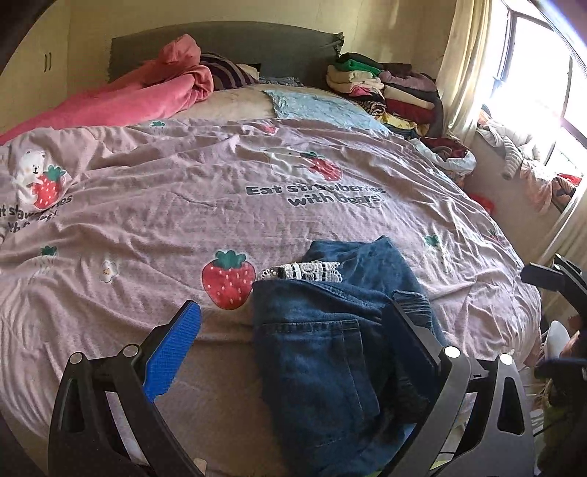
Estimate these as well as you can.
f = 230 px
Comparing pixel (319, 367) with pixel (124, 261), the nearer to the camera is pixel (319, 367).
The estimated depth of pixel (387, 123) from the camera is 145.4 centimetres.
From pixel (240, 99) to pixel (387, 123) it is 116.0 centimetres.
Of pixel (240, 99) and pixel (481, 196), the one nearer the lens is pixel (240, 99).
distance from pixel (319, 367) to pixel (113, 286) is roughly 22.0 centimetres
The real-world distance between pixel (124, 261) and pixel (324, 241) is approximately 23.7 centimetres.
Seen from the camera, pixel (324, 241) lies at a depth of 25.4 centimetres.
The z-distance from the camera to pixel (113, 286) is 18.4 centimetres.
